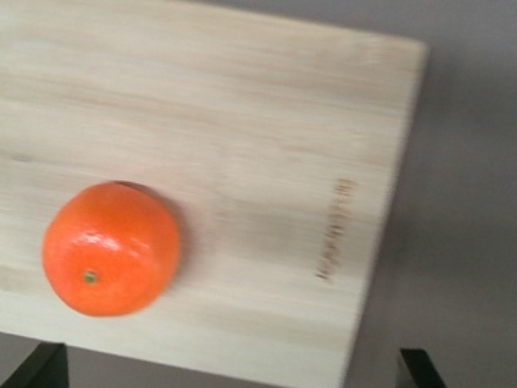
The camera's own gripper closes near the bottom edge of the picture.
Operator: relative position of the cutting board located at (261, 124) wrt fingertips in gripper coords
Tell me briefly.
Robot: Looks like 0.2in to the right, 2.9in up and 6.6in forward.
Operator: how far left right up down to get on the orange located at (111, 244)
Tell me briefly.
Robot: Adjust 2.9in to the left and 0.4in up.
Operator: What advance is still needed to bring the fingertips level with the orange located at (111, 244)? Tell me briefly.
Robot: Roughly 5.4in.
